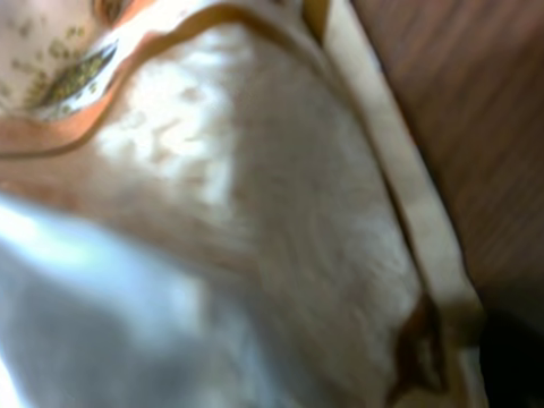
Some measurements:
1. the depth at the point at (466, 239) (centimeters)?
9.3 cm.
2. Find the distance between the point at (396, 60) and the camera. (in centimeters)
8.1 cm.
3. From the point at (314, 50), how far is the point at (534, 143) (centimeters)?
5.4 cm.
